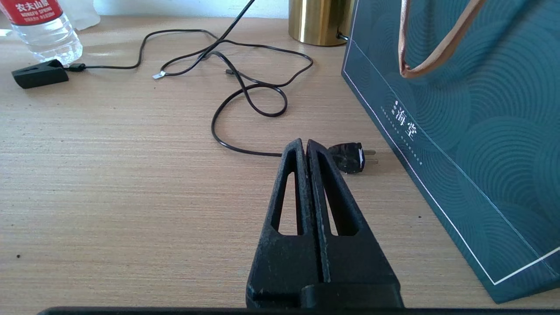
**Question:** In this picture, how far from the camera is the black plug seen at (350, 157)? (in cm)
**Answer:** roughly 27.2 cm

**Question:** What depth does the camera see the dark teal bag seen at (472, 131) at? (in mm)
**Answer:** roughly 199 mm

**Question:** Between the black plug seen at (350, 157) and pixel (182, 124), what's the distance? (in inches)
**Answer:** roughly 7.5 in

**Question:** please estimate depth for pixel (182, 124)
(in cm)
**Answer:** roughly 32.6 cm

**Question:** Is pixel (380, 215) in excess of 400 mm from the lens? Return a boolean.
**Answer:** false

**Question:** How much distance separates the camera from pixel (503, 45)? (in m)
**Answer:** roughly 0.167 m

